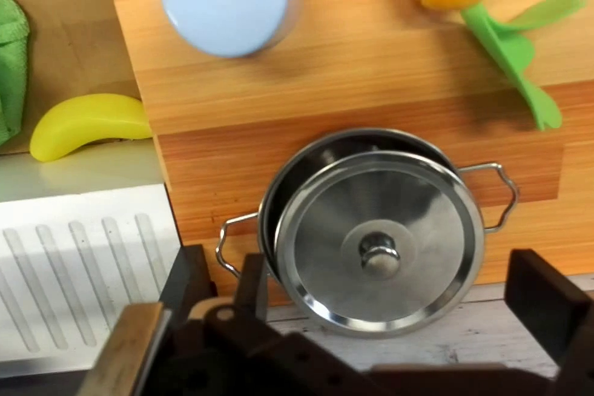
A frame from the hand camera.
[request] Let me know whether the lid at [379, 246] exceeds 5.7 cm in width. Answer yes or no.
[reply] Yes.
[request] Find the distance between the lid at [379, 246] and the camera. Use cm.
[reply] 19.8 cm.
